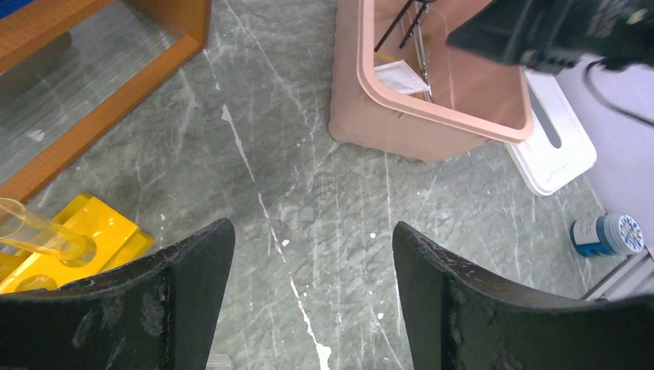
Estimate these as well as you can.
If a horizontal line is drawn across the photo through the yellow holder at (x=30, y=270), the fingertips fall above it.
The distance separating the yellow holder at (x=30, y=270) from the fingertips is 0.199 metres.
